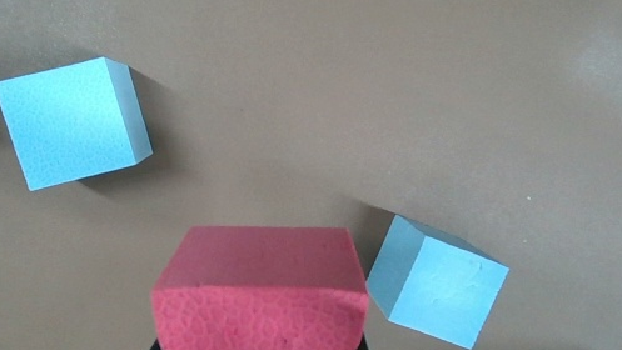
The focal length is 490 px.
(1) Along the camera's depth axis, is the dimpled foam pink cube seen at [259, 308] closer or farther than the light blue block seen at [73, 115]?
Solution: closer
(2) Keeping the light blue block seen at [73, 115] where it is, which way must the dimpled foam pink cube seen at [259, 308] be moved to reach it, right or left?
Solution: left
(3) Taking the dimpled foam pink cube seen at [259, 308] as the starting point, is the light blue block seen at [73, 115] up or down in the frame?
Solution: up
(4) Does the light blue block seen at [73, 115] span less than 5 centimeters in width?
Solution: no
